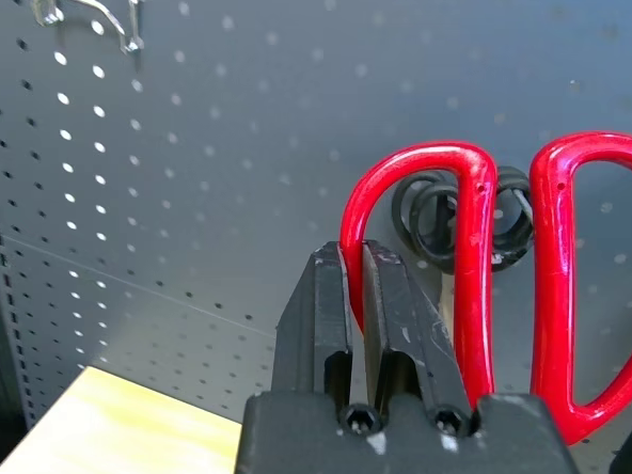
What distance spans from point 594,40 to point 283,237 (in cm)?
18.8

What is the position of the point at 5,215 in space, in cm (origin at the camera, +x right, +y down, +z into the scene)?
(-22.9, -1.6, 31.1)

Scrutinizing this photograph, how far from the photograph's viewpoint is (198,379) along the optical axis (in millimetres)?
358

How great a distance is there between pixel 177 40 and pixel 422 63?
0.126 metres

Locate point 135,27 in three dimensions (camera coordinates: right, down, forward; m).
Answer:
(-0.095, -0.110, 0.219)

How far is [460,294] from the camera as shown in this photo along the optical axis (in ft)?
0.354

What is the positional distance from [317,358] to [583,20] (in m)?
0.193

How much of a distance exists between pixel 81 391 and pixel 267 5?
35.2 cm

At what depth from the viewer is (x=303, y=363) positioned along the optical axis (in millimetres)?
74

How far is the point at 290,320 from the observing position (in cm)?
8.9

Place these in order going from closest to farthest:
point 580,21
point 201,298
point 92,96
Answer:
point 580,21 → point 92,96 → point 201,298

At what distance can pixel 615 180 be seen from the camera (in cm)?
20.8

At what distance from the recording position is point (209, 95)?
23.0 cm

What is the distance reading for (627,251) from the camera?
0.225 m

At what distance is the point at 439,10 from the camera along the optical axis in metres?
0.186

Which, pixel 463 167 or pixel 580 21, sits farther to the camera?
pixel 580 21

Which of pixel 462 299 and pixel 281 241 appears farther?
pixel 281 241

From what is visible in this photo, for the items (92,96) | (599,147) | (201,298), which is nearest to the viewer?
(599,147)

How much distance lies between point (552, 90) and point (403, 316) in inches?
6.55

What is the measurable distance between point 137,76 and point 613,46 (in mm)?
236

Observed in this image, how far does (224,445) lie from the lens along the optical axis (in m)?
0.365

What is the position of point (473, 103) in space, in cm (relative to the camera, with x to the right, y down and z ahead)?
(7.7, -6.6, 20.3)

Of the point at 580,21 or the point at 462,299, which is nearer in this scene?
the point at 462,299
